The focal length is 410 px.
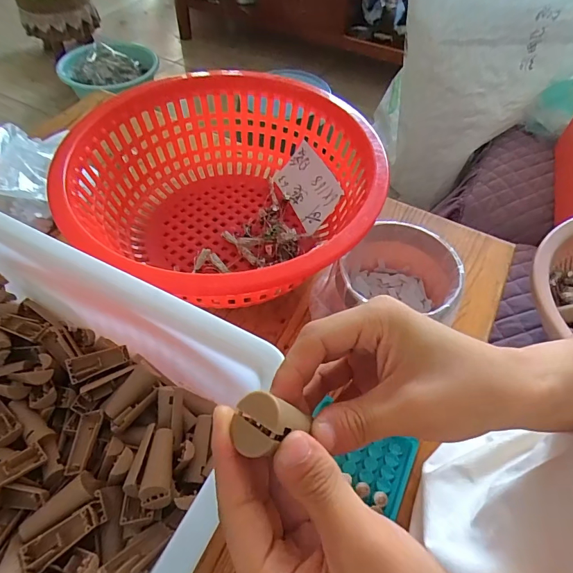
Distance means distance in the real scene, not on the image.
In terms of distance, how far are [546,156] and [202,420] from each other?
785mm

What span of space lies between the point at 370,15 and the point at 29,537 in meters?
2.042

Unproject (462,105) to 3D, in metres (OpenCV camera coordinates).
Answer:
(0.316, -0.325, 0.743)

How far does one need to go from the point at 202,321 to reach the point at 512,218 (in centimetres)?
63.1

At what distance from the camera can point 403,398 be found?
0.573ft

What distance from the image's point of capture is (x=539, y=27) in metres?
0.673

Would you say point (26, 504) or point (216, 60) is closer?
point (26, 504)

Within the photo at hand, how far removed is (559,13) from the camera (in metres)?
0.658

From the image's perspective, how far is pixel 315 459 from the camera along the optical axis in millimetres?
154

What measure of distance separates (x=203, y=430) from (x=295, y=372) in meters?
0.179

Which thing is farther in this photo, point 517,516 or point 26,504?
point 26,504

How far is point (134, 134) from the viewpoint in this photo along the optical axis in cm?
49.2

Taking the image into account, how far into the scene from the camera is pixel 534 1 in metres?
0.660

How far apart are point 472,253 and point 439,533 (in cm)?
33.0

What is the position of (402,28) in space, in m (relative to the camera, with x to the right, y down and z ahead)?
(0.475, -1.056, 1.689)

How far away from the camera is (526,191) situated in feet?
2.384

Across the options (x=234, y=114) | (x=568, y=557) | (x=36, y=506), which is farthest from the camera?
(x=234, y=114)

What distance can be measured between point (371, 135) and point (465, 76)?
39.4cm

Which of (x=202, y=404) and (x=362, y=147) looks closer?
(x=202, y=404)

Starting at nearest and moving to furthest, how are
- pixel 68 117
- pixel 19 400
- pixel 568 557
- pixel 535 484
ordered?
pixel 568 557 → pixel 535 484 → pixel 19 400 → pixel 68 117

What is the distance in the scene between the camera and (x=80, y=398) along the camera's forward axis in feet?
1.143

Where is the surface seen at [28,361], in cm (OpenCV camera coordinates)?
(-22.6, 6.5, 36.2)

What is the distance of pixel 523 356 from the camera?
0.649ft
